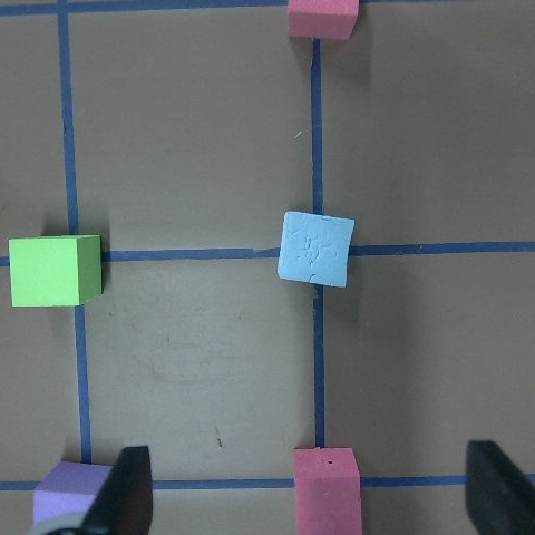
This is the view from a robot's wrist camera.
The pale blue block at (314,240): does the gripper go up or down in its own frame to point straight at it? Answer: Up.
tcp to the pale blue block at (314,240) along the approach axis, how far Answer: 29.6 cm.
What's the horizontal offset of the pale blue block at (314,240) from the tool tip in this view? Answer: Right 2.9 cm.
